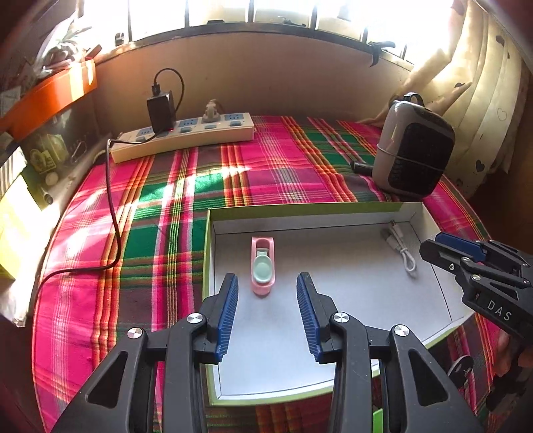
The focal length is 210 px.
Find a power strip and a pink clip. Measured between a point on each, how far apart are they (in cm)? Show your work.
Power strip: pixel (189, 133), depth ≈ 28.6 cm
Pink clip: pixel (263, 277), depth ≈ 14.6 cm
Offset in the image plane ≈ 22.0 cm
Depth offset = 28.6 − 14.6 = 14.0 cm
Straight-line distance = √(offset in the image plane² + depth offset²) = √(22.0² + 14.0²) = 26.1 cm
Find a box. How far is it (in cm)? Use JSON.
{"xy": [335, 242], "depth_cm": 19.4}
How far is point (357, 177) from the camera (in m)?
0.273
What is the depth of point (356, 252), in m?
0.189
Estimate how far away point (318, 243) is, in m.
0.192
